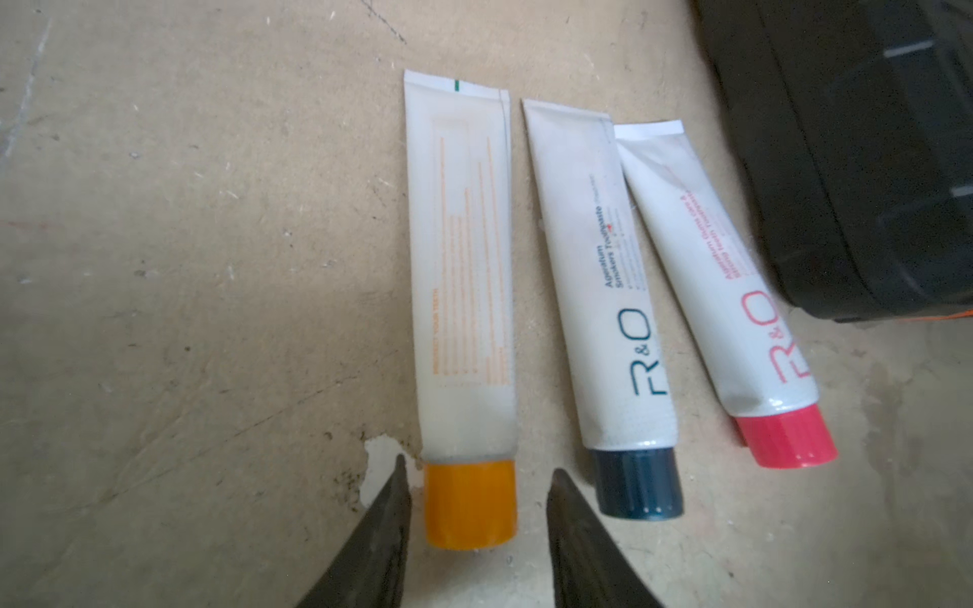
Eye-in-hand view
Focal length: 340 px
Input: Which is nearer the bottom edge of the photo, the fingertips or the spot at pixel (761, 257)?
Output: The fingertips are closer to the bottom edge than the spot at pixel (761, 257).
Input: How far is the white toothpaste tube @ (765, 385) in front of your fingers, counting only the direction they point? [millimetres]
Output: Roughly 41 millimetres.
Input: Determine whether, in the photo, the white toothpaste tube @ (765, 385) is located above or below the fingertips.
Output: In the photo, the white toothpaste tube @ (765, 385) is above the fingertips.
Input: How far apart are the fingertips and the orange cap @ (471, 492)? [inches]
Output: My estimate: 0.2 inches.
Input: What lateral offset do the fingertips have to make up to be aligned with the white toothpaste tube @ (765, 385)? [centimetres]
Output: From here, 10.9 centimetres right.
